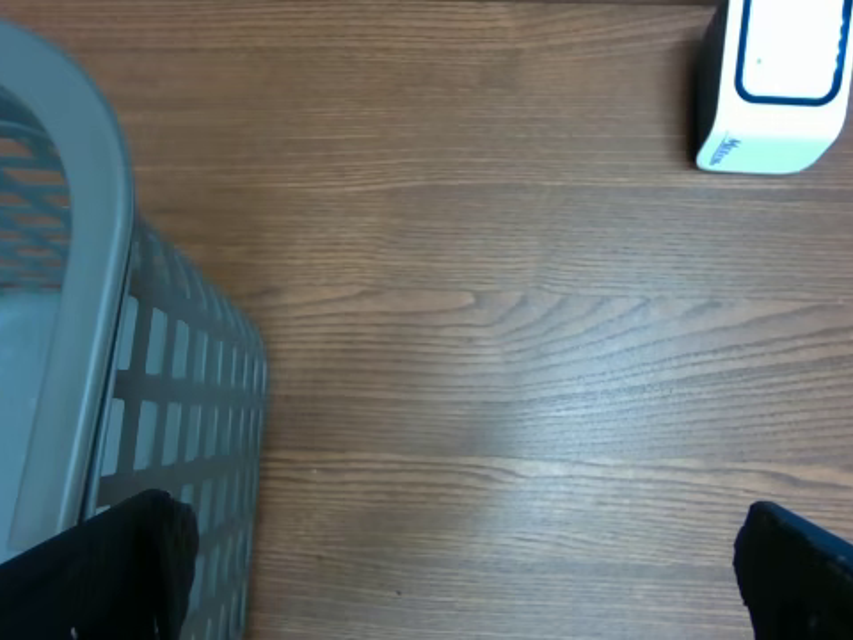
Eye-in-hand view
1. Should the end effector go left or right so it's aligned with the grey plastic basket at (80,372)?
Left.
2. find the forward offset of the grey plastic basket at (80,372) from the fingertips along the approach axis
Roughly 0.059 m.
